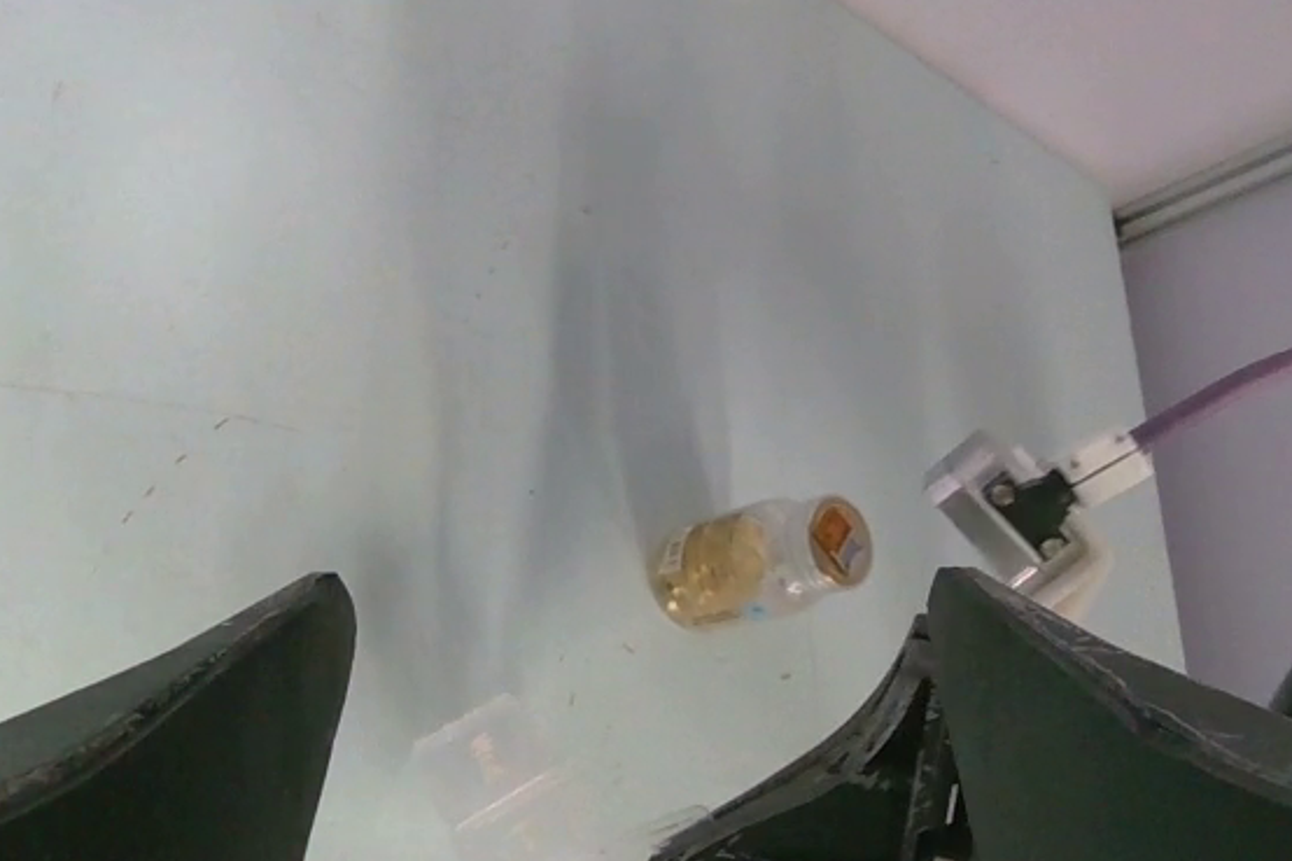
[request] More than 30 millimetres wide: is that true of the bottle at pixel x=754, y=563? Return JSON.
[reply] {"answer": true}
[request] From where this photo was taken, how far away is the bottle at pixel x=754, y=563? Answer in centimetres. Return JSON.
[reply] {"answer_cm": 41.6}
